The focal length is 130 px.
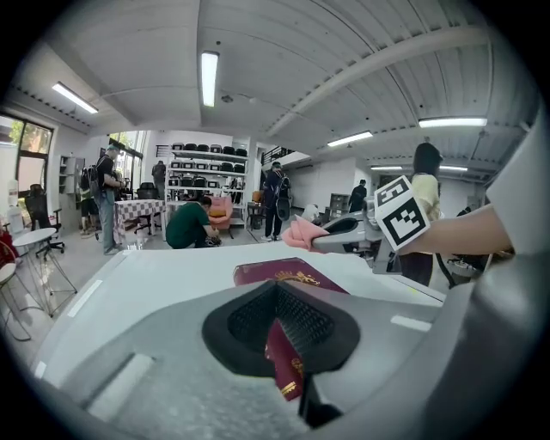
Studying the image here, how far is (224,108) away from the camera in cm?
237.1

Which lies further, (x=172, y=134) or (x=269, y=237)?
(x=172, y=134)

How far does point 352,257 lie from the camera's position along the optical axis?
46.6 centimetres

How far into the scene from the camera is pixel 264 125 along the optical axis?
3.196 m

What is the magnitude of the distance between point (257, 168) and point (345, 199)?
13.775 ft

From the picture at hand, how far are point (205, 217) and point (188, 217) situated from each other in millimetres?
225

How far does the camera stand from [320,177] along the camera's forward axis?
5.617 m

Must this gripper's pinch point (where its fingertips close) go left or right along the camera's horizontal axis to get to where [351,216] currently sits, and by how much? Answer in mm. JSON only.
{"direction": "right", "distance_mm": 148}

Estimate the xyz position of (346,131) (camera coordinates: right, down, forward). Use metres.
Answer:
(1.985, -2.374, 2.937)

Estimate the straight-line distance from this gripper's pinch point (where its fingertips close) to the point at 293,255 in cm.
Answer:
36.7

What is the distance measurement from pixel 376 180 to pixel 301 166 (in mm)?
3886

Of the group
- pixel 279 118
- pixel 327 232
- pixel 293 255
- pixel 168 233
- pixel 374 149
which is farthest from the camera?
pixel 374 149

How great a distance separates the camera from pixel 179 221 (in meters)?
1.437

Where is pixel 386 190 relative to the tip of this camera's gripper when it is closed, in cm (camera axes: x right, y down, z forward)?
(17.2, -9.8, 6.0)

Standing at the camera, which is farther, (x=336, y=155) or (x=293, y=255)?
(x=336, y=155)

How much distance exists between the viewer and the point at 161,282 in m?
0.224

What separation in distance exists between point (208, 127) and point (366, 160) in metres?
6.045

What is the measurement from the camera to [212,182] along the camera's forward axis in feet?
9.960

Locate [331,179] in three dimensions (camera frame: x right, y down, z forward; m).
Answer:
(2.455, -1.679, 5.273)

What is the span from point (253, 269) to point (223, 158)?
3.631 m

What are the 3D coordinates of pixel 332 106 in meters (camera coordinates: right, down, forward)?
(1.169, -2.282, 2.038)

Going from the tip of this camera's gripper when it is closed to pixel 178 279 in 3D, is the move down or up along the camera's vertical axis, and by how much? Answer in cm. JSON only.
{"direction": "down", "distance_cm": 9.5}

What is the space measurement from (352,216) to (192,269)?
41.0cm

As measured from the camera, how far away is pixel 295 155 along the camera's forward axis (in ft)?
17.780

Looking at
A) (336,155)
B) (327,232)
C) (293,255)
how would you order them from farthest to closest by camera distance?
(336,155), (293,255), (327,232)

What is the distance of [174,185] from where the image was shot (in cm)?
257.4

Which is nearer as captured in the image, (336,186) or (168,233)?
(168,233)
